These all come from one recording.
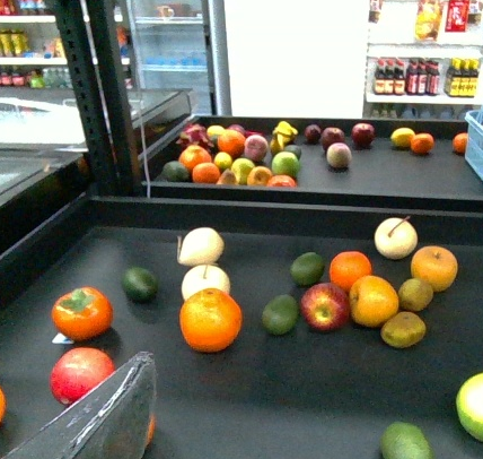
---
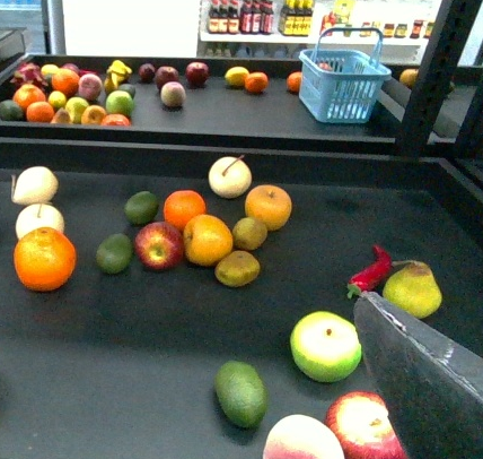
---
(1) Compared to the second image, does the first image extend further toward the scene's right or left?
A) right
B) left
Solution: B)
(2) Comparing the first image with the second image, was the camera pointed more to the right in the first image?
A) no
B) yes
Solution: A)
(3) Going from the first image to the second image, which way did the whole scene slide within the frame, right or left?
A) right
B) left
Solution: B)
